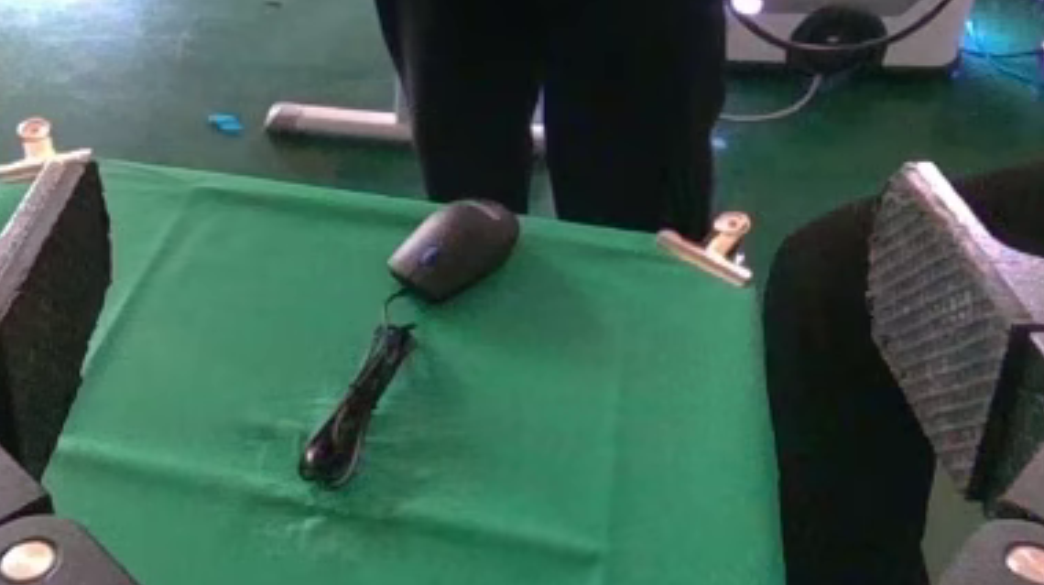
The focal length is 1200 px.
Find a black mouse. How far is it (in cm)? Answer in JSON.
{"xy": [451, 254], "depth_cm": 80.2}
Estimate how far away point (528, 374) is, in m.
0.75
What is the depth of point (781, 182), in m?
2.24
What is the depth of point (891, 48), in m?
2.58
